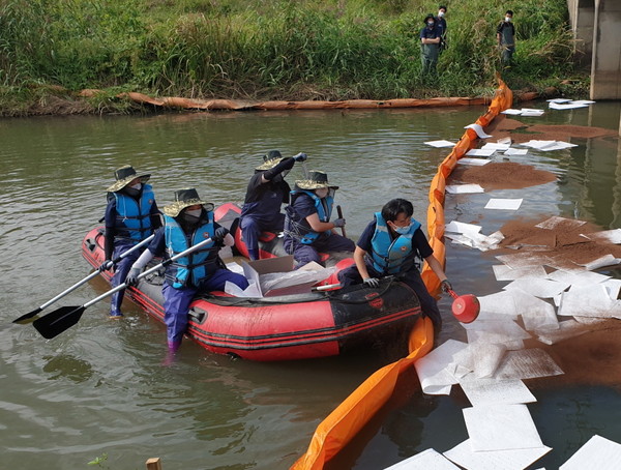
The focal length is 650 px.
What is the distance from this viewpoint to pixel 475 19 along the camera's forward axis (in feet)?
59.9

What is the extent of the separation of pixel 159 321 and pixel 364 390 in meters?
2.58

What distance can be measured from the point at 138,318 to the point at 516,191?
19.0ft

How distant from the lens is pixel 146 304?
622 cm

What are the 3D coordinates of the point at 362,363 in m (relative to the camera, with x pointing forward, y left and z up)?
(5.26, -0.42, -1.05)

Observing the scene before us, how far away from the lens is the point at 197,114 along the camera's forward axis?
1698 centimetres

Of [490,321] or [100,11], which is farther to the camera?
[100,11]

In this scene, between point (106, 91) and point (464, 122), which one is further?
point (106, 91)

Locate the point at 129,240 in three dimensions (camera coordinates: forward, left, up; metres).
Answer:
(6.72, 1.87, -0.06)

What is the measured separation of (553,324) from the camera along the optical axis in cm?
551

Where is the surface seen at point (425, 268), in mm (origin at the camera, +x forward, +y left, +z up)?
(6344, -1130, -329)

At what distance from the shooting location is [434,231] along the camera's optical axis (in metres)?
7.39

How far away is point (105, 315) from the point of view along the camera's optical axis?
6.39 metres

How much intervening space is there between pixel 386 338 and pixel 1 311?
392cm

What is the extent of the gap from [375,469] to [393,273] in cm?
183

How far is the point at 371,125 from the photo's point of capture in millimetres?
14758

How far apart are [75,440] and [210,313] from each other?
146 centimetres

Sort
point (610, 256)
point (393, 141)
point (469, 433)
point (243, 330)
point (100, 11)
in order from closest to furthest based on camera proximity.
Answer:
1. point (469, 433)
2. point (243, 330)
3. point (610, 256)
4. point (393, 141)
5. point (100, 11)

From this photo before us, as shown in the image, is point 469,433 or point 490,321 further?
point 490,321

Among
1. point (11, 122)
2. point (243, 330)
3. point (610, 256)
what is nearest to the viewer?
point (243, 330)

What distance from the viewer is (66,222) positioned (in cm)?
899

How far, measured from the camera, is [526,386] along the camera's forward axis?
4.68 meters

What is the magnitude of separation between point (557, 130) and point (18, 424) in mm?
11750
